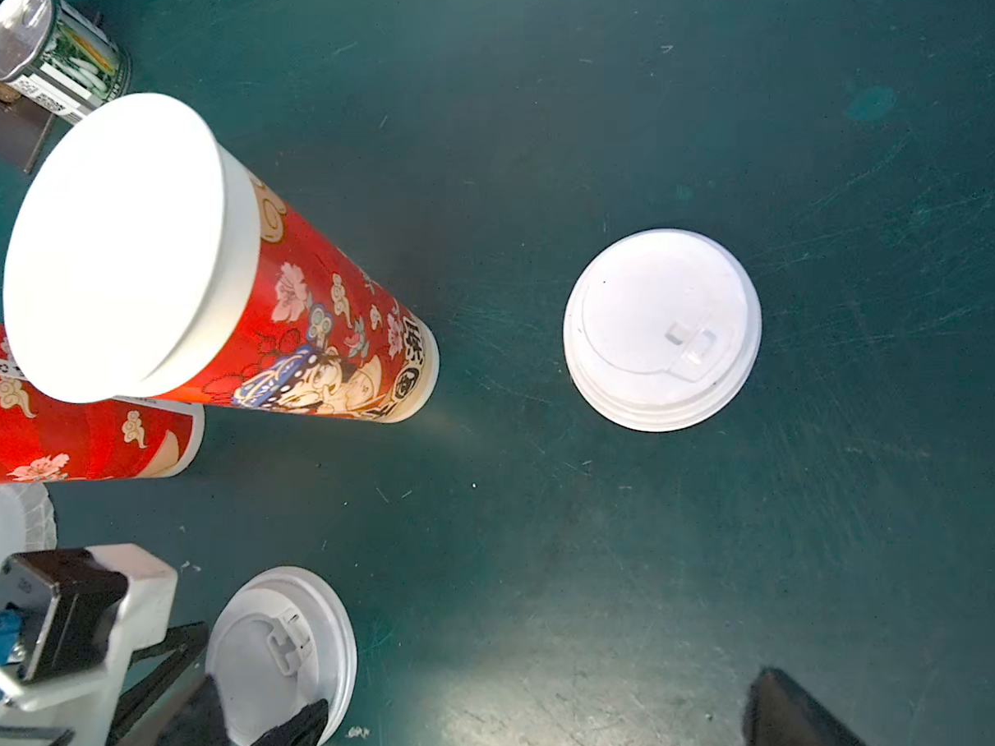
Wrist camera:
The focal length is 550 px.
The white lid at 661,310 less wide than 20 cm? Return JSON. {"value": true}
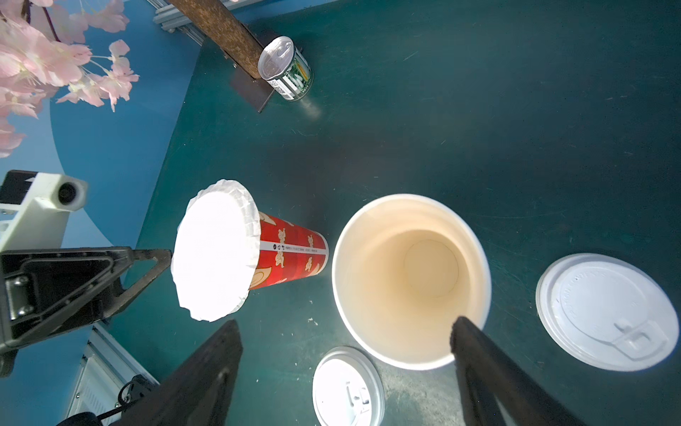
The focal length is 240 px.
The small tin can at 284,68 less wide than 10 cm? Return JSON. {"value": true}
